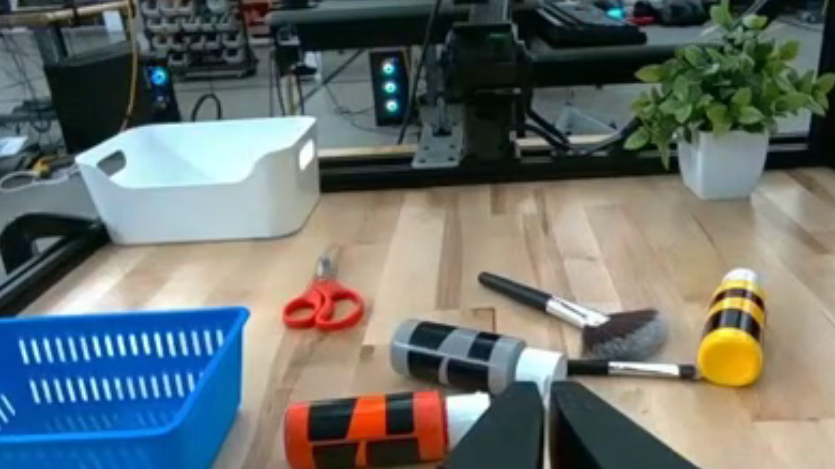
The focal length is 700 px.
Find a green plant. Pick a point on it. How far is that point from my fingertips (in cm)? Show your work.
Where the fingertips would meet: at (547, 408), depth ≈ 11.0 cm
Green plant: at (731, 86), depth ≈ 59.7 cm
Forward = object depth - fingertip depth = 59.7 - 11.0 = 48.7 cm
Right of the fingertips ≈ 20.4 cm
Down from the fingertips ≈ -19.2 cm
Distance = √(forward² + right² + down²) = √(48.7² + 20.4² + (-19.2)²) = 56.2 cm
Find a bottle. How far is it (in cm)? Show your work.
Location: (731, 337)
Edge pixels: (705, 327), (763, 327)
Apparent size = 763 - 705 = 58 px
True size ≈ 3.3 cm
Distance = focal length × true size / apparent size = 700 × 3.3 / 58 = 39.8 cm
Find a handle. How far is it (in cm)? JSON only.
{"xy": [532, 298], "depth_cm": 48.2}
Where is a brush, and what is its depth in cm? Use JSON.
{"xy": [621, 335], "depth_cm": 41.8}
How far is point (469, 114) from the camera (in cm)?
71.8
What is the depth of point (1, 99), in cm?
459.1
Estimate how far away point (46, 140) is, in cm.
441.6
